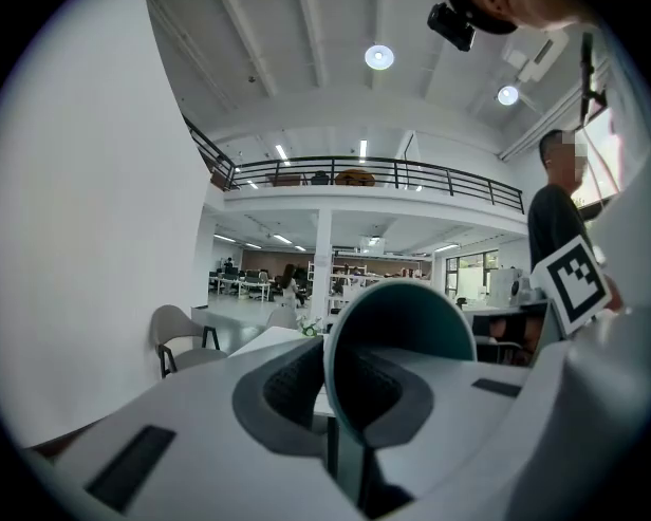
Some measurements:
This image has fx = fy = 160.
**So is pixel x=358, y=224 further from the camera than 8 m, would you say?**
No

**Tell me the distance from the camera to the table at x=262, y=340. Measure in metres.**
Roughly 0.88 m

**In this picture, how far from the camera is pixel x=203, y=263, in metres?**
Roughly 4.11 m

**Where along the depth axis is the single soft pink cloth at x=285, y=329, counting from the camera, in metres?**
I can't spot any single soft pink cloth.

